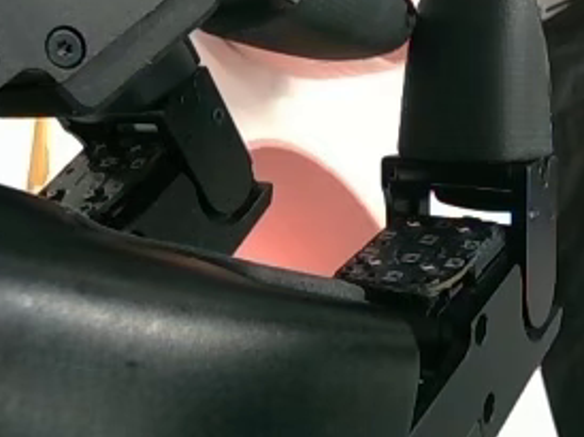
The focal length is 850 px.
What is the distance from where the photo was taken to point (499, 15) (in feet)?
0.390

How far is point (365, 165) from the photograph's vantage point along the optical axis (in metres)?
0.431

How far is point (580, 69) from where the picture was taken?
1.021 metres

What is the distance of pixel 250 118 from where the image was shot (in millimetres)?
349

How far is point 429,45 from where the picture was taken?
0.408 ft

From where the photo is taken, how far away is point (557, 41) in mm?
1057

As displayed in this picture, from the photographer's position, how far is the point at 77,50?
3.10 inches

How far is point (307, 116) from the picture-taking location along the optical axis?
0.393 metres
